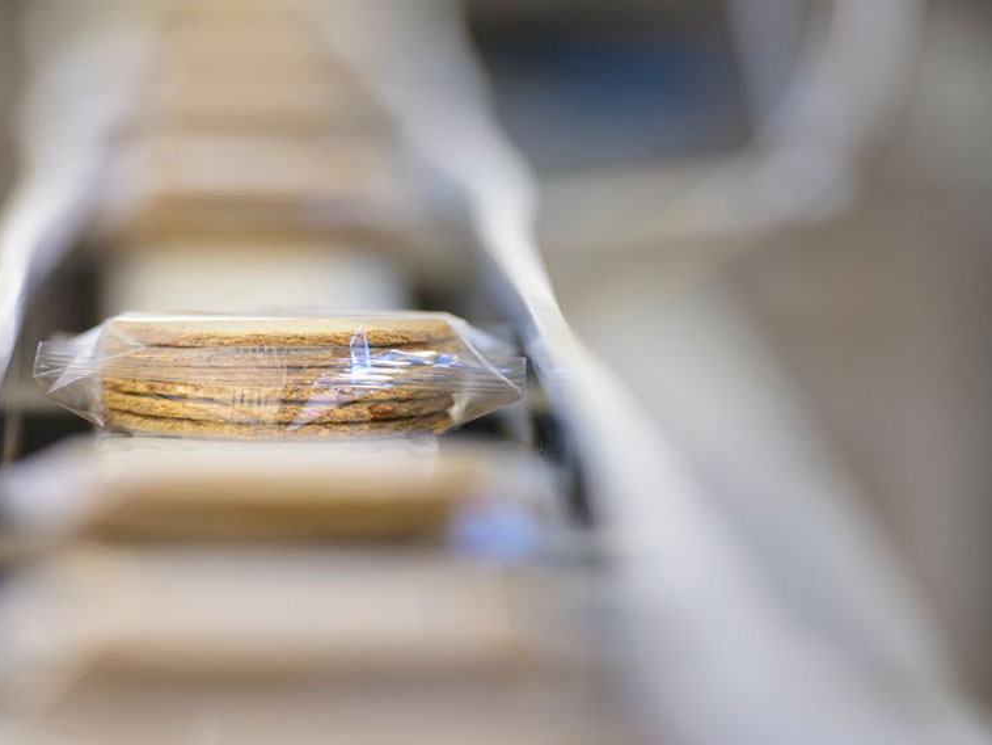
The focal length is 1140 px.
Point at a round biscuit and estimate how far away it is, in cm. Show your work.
Pixel: (275, 408)
Edges: (104, 402), (446, 408)
Size in pixels = sqrt((446 - 104)**2 + (408 - 402)**2) = 342 px
Actual size ~ 6.9 cm
Distance from the camera = focal length * actual size / size in pixels = 1140 * 6.9 / 342 = 23.0 cm
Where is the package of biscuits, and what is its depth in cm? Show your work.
Pixel: (279, 373)
Edges: (36, 377), (522, 373)
Size in pixels = sqrt((522 - 36)**2 + (377 - 373)**2) = 486 px
Actual size ~ 9.8 cm
Distance from the camera = focal length * actual size / size in pixels = 1140 * 9.8 / 486 = 23.0 cm
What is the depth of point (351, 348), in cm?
22.8
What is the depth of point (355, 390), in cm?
22.8
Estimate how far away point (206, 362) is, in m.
0.224
